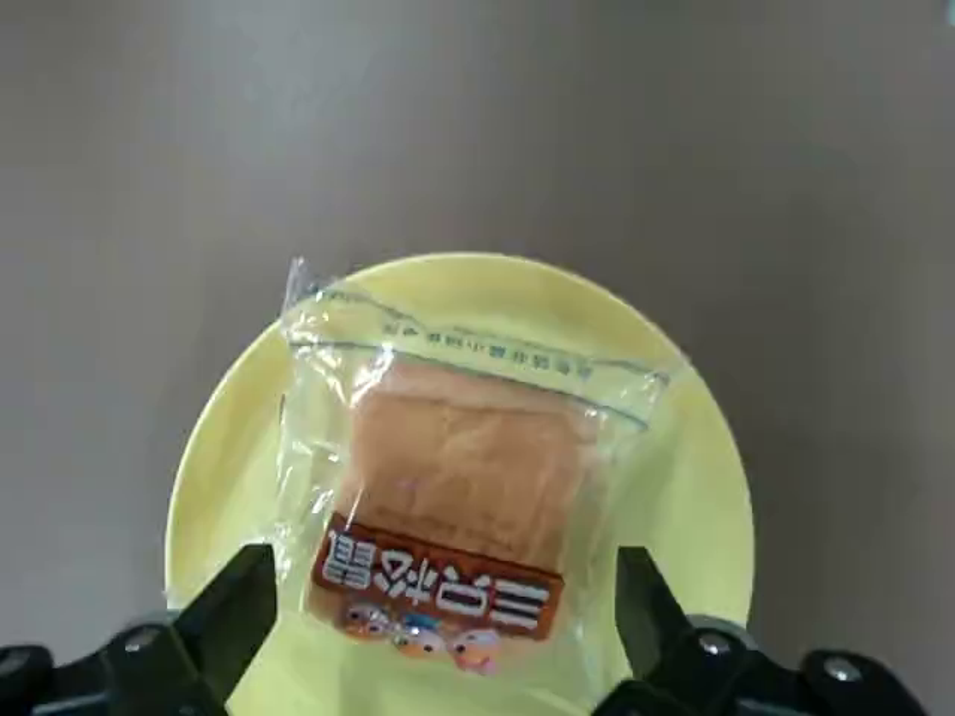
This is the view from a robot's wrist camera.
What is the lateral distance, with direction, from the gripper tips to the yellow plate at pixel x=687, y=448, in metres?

0.079 metres to the right.

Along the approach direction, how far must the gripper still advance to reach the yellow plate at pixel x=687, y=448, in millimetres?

48 millimetres.

